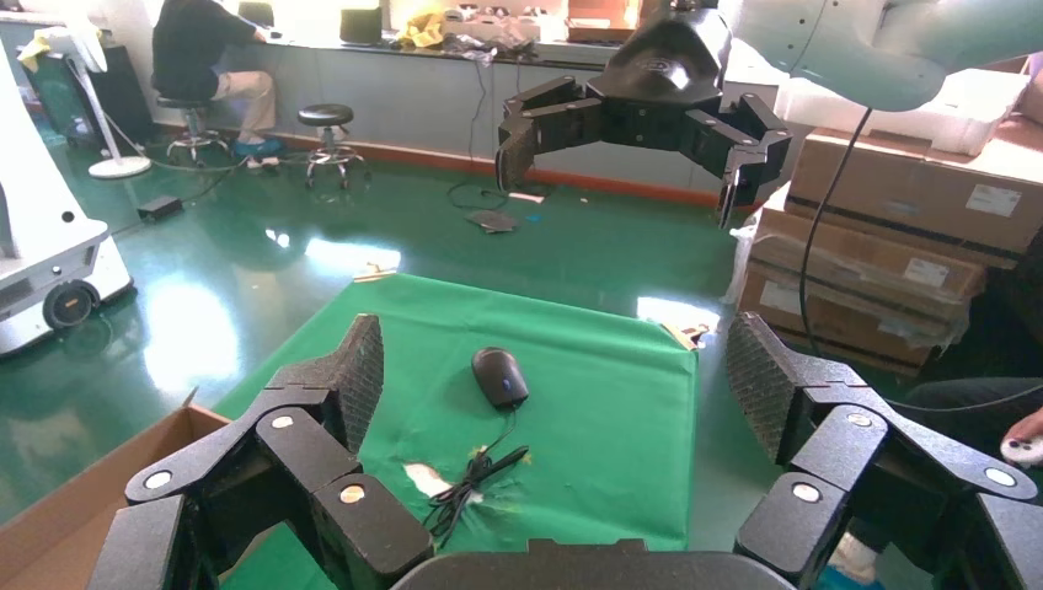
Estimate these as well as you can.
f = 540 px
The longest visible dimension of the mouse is 0.095 metres.
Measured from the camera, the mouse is 0.716 metres away.
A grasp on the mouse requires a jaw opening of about 0.060 metres.
